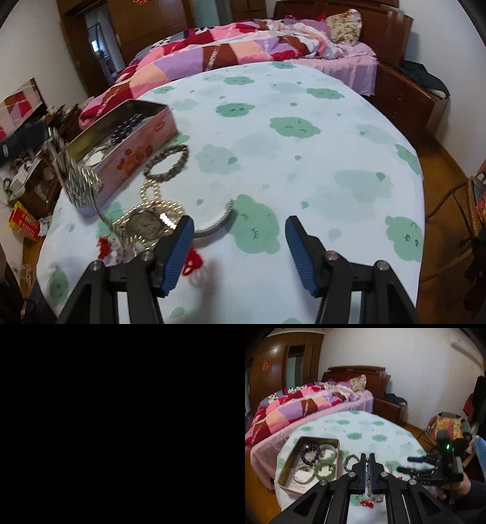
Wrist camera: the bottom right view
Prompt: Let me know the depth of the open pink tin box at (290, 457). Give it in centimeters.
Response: approximately 19.0 centimeters

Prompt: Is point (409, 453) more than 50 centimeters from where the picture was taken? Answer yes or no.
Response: no

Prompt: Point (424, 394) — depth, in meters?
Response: approximately 1.349 meters

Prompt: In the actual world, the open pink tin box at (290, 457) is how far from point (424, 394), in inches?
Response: approximately 74.1 inches

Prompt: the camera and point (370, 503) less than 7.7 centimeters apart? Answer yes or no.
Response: no

